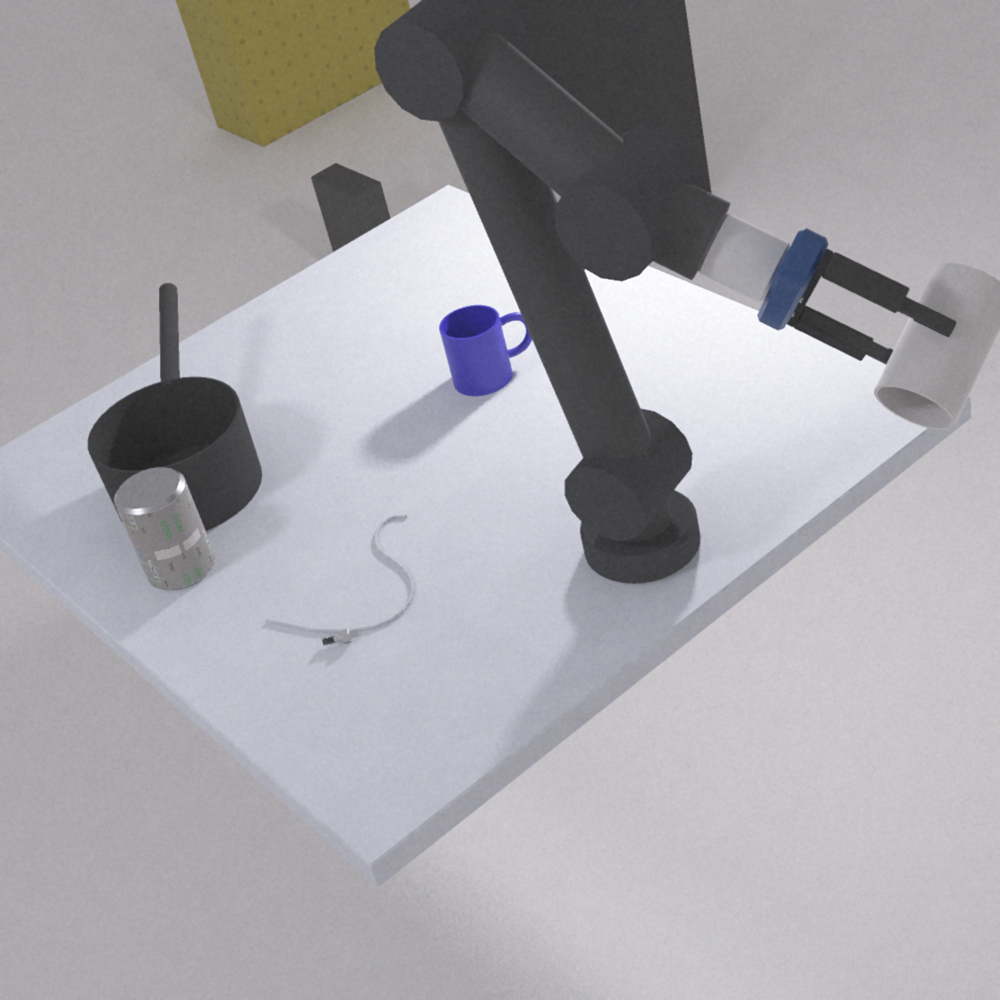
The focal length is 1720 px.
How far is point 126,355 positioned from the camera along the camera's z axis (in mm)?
3842

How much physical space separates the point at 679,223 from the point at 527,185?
17.7 centimetres

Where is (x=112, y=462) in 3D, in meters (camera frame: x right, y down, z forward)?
(-0.430, -0.042, 1.908)

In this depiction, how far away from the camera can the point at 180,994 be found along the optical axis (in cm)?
243.4

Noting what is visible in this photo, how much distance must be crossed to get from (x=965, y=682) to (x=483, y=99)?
1.535 m

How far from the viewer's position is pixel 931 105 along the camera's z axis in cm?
399.7

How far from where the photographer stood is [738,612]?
281.2 cm

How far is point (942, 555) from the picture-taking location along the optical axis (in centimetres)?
282.1

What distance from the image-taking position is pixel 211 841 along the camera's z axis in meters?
2.650

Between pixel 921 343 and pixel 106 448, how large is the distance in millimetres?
964

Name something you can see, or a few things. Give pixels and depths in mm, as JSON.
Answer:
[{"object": "mug", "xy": [479, 348], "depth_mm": 1905}, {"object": "pot", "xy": [180, 432], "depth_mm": 1959}]

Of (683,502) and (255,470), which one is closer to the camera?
(683,502)

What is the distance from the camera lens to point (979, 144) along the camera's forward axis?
3817 mm

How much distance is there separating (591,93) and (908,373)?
266.5 cm

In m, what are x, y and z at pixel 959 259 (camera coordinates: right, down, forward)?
(0.929, -0.486, 3.480)

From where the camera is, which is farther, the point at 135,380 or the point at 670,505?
the point at 135,380

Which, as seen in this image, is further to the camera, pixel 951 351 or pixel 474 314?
pixel 474 314

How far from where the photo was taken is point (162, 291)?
2.024 meters
